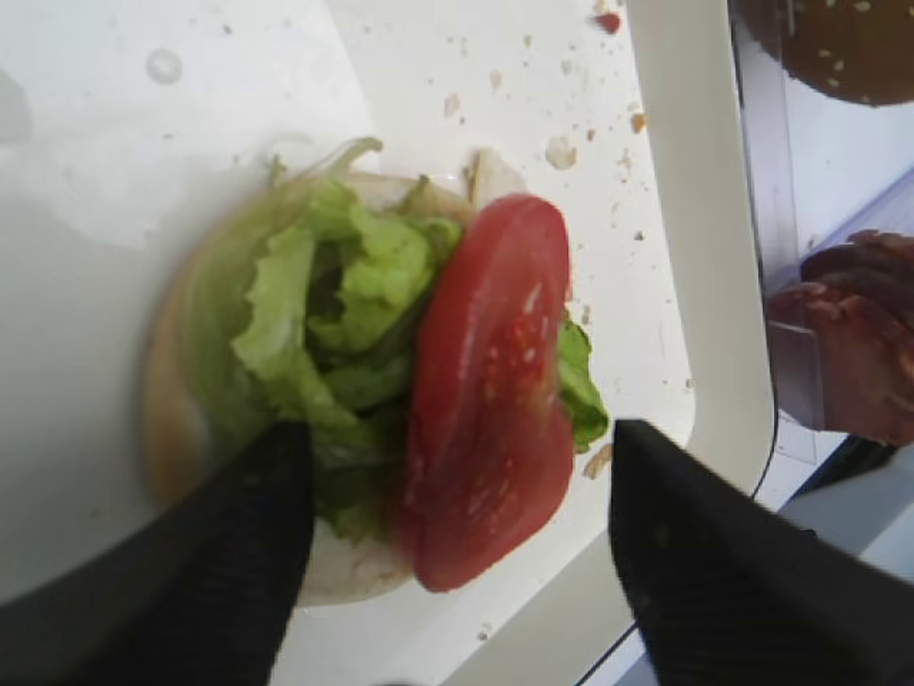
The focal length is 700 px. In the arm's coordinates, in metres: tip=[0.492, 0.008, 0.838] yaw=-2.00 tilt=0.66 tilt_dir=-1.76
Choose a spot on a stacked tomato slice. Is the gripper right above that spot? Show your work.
Stacked tomato slice: pixel (487, 393)
Spot straight below the gripper: (457, 467)
Gap right in the picture ~ 0.008 m
Gap up in the picture ~ 0.011 m
Picture right, in the arm's axes = (cos(yaw), sin(yaw)) = (cos(-2.00), sin(-2.00)) = (-0.416, -0.909)
Picture up, in the arm's axes = (-sin(yaw), cos(yaw)) = (0.909, -0.416)
Move = gap right * picture right + gap up * picture up = 0.008 * (-0.416, -0.909) + 0.011 * (0.909, -0.416) = (0.007, -0.012) m
Target = tip + move = (0.492, 0.008) + (0.007, -0.012) = (0.499, -0.004) m
Distance to move = sqrt(0.007**2 + (-0.012)**2) = 0.014 m
Lined up (within 0.02 m)? 0.014 < 0.02, so yes
